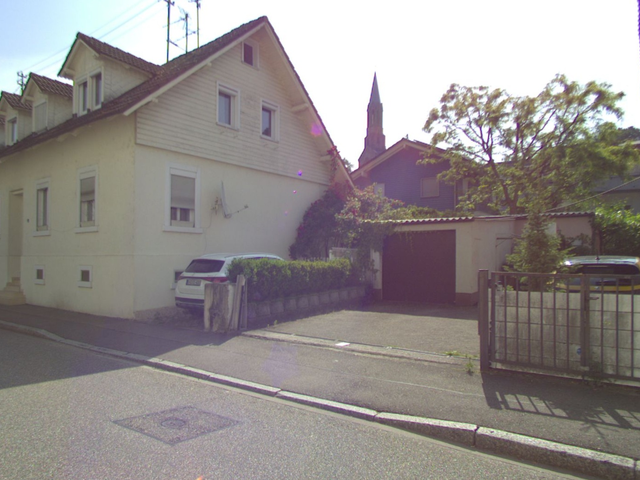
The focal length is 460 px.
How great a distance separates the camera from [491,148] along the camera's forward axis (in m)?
23.3

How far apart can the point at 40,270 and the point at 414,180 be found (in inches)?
891

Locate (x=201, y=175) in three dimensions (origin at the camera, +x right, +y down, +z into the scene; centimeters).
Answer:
(-340, -180, 1307)

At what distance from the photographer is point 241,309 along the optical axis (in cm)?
926

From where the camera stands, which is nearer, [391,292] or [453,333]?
[453,333]

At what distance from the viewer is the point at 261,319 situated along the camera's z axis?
10050mm

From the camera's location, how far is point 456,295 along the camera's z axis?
1385 cm

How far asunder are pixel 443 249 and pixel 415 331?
210 inches

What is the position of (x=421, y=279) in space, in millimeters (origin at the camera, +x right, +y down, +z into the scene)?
(3034, 1169, 14397)

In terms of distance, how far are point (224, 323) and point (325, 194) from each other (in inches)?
386

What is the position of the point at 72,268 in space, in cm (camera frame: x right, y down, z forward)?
(-729, 82, 1286)

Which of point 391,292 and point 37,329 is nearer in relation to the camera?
point 37,329

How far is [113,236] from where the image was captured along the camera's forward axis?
11.7m

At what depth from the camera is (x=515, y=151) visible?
2474cm

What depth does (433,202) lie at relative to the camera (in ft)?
97.3

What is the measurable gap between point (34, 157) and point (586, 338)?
1602cm

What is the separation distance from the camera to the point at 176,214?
494 inches

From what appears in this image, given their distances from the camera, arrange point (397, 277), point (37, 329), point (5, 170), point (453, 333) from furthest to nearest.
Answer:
point (5, 170)
point (397, 277)
point (37, 329)
point (453, 333)

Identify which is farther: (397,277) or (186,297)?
(397,277)

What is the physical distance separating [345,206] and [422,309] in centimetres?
550

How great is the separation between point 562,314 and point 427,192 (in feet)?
80.1

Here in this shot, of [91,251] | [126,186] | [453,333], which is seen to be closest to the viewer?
[453,333]

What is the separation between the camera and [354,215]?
15.5m
